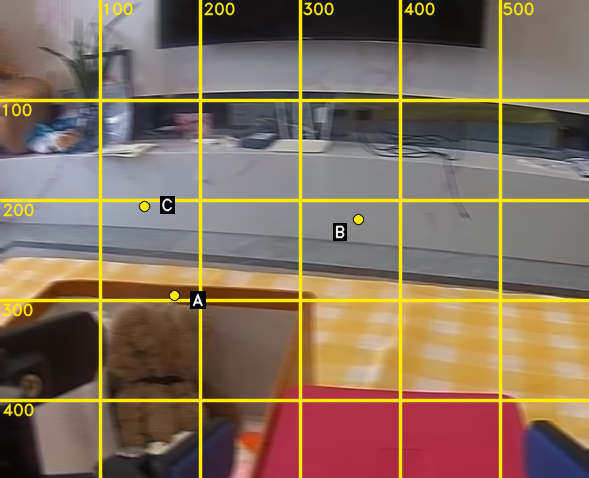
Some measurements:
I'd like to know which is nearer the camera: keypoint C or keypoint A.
keypoint A
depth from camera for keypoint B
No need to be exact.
around 6ft
